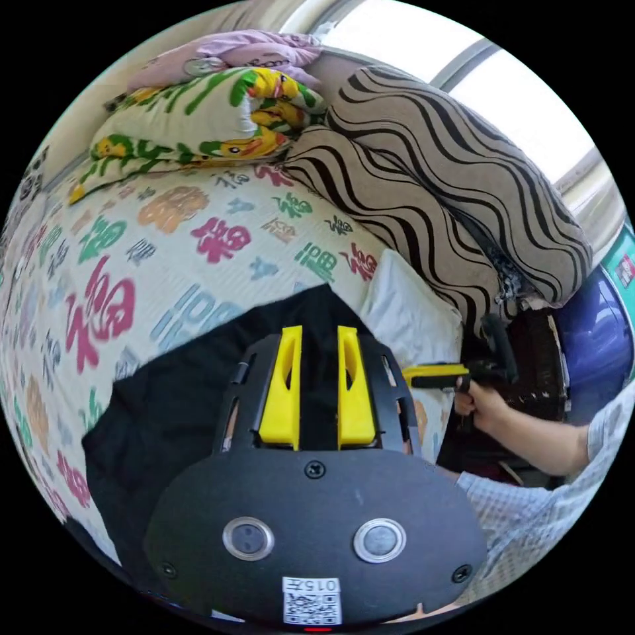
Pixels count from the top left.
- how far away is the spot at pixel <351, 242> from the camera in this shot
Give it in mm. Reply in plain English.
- 508 mm or so.
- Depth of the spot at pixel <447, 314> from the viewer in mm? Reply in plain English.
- It's 515 mm away.
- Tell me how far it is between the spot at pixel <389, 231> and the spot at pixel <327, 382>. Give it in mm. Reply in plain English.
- My estimate is 488 mm.
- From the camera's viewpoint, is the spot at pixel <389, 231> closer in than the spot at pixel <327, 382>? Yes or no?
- No
